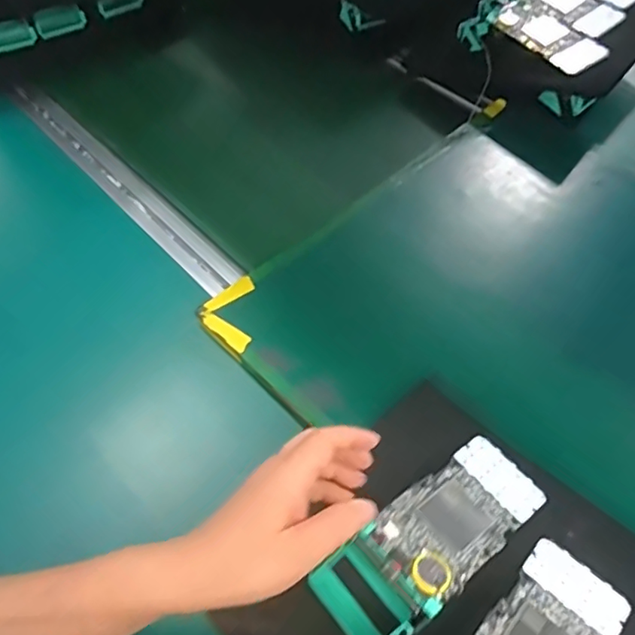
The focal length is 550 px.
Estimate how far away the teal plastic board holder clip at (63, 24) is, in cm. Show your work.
Edges: (34, 27), (85, 14)
Actual span ≈ 7.4 cm
Span in the image = √((85 − 34)² + (27 − 14)²) = 53 px
Depth = focal length × actual span / span in the image = 550 × 7.4 / 53 = 76.8 cm
